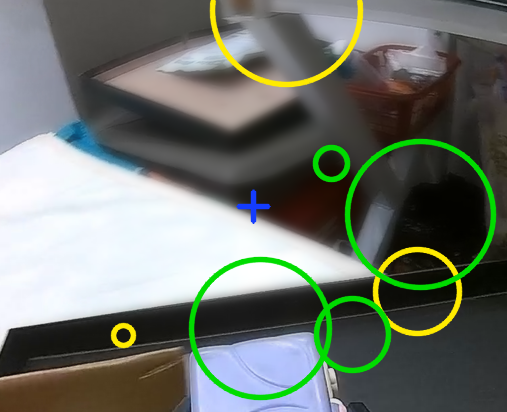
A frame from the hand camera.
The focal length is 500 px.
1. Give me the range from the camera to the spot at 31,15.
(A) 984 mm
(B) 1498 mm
(B) 1498 mm
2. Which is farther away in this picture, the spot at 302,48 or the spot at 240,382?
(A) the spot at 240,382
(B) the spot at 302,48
(B) the spot at 302,48
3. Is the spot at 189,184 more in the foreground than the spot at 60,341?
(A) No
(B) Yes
(A) No
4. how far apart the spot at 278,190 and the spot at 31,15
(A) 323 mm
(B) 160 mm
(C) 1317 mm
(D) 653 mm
(C) 1317 mm
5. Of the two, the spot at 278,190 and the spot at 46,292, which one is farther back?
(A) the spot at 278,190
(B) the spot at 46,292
(A) the spot at 278,190
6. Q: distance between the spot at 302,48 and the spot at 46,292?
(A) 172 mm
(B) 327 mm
(B) 327 mm
